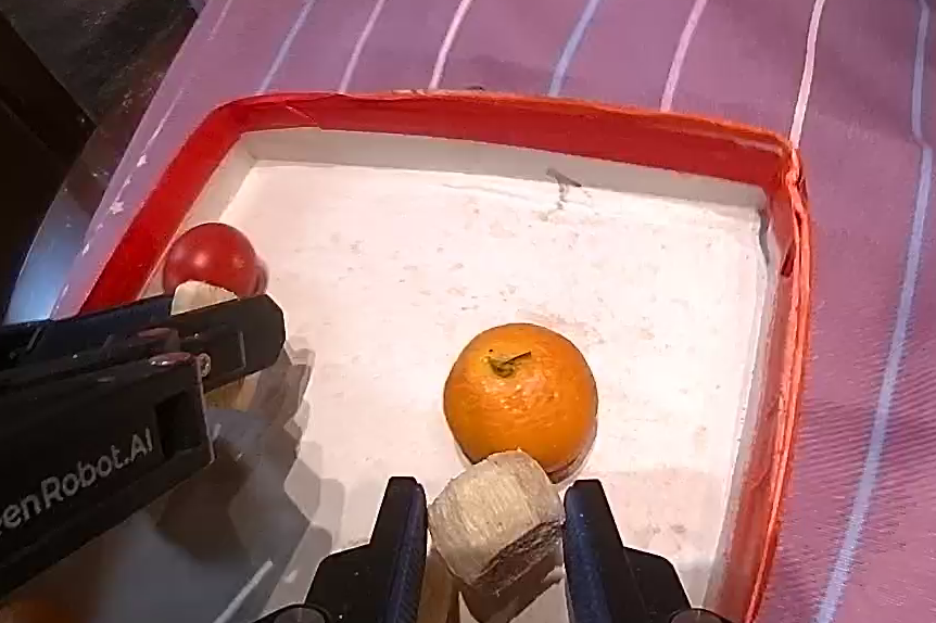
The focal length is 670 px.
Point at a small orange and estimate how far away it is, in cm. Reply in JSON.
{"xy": [518, 386], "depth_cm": 13.8}
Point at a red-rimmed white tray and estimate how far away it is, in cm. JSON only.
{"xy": [409, 225], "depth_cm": 20.8}
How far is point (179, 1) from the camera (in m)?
0.552
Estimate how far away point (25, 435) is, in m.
0.063
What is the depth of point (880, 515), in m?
0.128
